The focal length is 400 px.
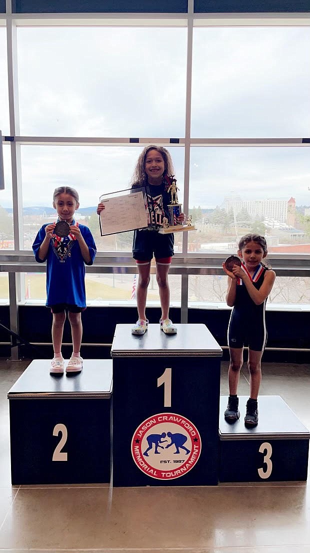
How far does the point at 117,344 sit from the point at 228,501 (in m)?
0.98

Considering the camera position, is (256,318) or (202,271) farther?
(202,271)

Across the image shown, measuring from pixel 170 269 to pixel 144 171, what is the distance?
4.52 feet

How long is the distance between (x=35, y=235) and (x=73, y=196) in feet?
6.49

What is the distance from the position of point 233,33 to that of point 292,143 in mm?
1180

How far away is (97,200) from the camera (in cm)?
404

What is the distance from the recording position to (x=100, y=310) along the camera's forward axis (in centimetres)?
404

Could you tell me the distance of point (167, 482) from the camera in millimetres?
2143

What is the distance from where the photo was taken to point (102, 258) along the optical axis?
4.01m

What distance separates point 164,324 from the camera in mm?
2465

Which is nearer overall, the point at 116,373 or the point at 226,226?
the point at 116,373

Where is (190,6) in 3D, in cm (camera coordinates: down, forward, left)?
(-244, 360, -32)

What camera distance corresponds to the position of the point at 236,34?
12.4 ft

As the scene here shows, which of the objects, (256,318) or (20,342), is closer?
(256,318)

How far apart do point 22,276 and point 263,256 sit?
9.17ft

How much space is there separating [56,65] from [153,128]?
109 cm

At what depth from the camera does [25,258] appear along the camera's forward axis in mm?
3994

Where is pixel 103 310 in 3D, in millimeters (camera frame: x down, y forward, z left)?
(343, 4035, 526)

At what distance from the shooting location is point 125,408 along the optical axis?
2.11m

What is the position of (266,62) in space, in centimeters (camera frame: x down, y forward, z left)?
(-203, 378, -106)

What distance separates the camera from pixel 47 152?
156 inches
